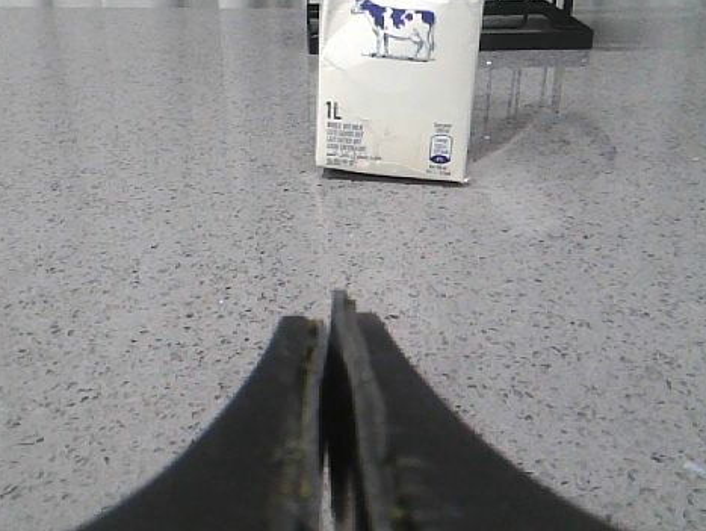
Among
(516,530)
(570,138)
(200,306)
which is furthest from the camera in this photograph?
(570,138)

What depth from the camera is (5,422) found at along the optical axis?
223mm

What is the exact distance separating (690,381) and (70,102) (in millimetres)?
399

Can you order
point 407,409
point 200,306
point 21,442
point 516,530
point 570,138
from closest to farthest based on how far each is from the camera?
point 516,530 → point 407,409 → point 21,442 → point 200,306 → point 570,138

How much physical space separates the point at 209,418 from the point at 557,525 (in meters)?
0.17

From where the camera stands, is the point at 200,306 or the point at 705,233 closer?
the point at 200,306

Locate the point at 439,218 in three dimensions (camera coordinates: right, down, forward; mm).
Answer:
(39, -21, 335)

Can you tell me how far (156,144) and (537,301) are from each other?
238 mm

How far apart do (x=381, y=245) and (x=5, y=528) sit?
17.4 cm

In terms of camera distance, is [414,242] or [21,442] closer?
[21,442]

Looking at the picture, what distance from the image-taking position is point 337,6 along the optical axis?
1.070 ft

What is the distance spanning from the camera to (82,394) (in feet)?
0.77

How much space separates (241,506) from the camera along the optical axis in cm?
6.8

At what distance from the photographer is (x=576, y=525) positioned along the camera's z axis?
67 millimetres

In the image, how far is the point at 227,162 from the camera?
15.31 inches

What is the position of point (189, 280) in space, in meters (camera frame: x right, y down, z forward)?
(-0.064, 0.006, 0.290)

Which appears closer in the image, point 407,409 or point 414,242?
point 407,409

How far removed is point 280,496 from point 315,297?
210 mm

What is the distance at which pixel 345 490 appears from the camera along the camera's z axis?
0.332ft

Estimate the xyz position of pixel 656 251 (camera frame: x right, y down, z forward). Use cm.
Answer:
(12.4, -0.6, 31.0)

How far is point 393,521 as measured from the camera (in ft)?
0.23

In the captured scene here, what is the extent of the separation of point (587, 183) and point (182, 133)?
22.6cm

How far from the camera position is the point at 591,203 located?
35.0cm
